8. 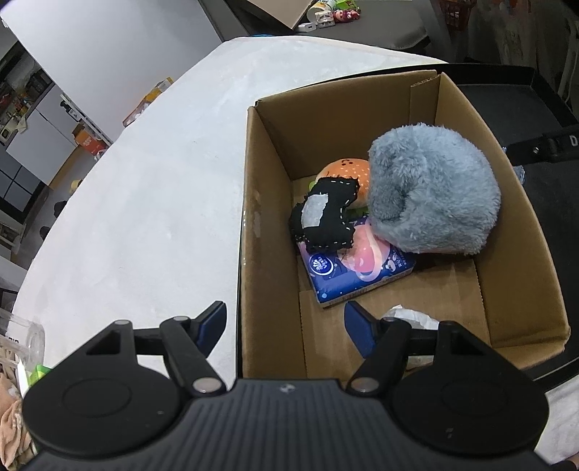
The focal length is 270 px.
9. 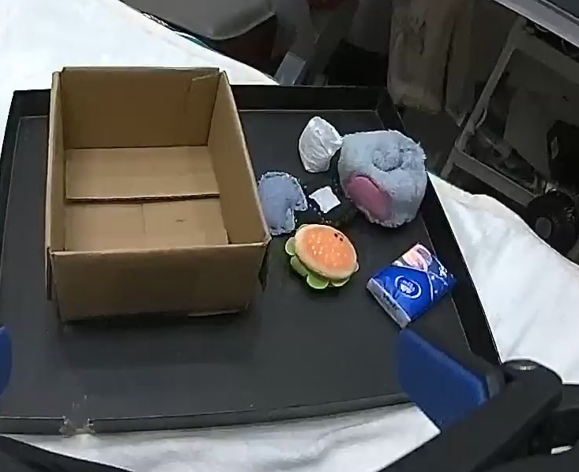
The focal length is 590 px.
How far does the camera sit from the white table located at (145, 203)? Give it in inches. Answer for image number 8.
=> approximately 13.5 in
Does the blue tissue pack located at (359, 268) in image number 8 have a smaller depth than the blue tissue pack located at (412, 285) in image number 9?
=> yes
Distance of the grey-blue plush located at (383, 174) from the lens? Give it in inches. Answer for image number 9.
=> approximately 20.3 in
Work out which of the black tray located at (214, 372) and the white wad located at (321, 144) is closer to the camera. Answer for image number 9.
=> the black tray
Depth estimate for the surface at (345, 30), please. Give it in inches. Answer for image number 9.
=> approximately 42.5 in
